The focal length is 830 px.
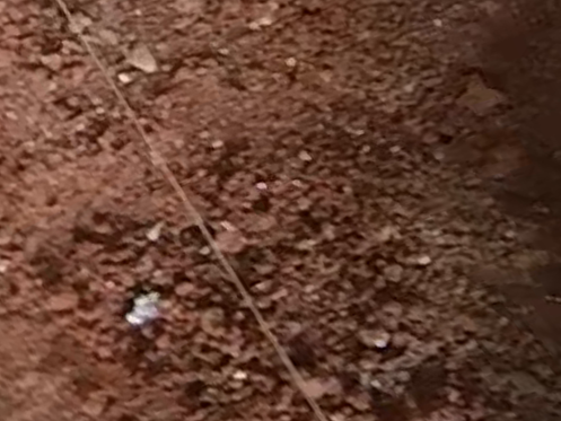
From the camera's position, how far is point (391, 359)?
437 mm

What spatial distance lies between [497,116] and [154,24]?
7.88 inches

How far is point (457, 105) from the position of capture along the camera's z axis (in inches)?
18.78

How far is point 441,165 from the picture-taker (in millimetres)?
470

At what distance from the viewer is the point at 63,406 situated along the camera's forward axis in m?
0.43

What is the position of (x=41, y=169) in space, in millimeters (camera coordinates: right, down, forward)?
(-134, -23, 453)

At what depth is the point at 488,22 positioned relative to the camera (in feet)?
1.58

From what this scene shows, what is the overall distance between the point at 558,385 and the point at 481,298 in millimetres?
57

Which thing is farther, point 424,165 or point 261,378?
point 424,165

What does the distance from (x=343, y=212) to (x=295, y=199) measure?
28mm

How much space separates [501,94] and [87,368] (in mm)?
273

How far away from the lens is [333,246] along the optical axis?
453 mm

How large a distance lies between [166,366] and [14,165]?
140mm

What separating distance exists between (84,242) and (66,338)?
0.05 metres

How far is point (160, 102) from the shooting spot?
0.46 m

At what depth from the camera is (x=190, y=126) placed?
45.7 centimetres

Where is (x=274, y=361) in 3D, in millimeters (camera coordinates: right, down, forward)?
(-3, 78, 431)

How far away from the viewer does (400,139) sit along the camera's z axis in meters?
0.48

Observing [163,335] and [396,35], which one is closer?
[163,335]

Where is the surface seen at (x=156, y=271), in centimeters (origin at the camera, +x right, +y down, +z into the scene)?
(-6.7, 3.3, 44.3)

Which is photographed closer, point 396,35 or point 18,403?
point 18,403
